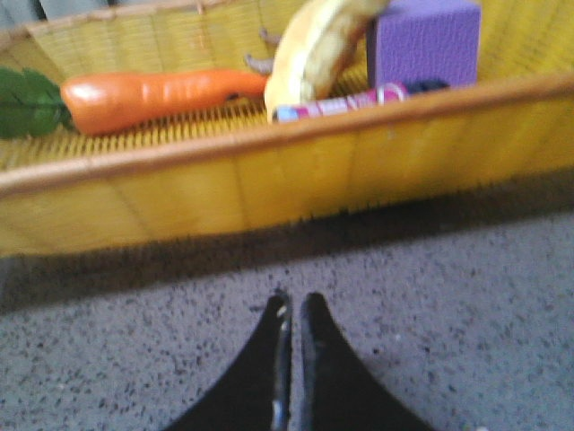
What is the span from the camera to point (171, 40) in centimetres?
38.0

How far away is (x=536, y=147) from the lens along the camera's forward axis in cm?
18.5

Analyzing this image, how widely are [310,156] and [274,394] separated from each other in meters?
0.10

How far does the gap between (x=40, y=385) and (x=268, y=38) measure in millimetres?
309

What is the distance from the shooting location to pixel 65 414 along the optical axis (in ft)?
0.48

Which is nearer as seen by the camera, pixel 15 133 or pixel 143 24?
pixel 15 133

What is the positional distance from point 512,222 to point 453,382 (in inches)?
3.54

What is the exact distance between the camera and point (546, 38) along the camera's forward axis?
11.40 inches

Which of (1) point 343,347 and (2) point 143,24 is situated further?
(2) point 143,24

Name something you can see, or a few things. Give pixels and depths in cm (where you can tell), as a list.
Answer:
- yellow basket [269,183]: 16.9 cm
- purple block [424,40]: 27.7 cm
- small pink tube [340,105]
- banana [313,44]: 28.0 cm
- carrot [153,98]: 29.9 cm

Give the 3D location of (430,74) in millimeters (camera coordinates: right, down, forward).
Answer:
(92, -86, 289)

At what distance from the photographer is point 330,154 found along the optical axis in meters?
0.16

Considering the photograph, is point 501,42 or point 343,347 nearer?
point 343,347

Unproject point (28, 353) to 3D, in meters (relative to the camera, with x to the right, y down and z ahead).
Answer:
(-0.099, 0.056, 0.168)

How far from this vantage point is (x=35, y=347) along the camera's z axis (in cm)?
16.9

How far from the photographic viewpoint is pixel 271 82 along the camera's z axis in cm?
29.8

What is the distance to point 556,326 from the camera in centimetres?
15.3

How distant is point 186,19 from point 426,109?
294mm
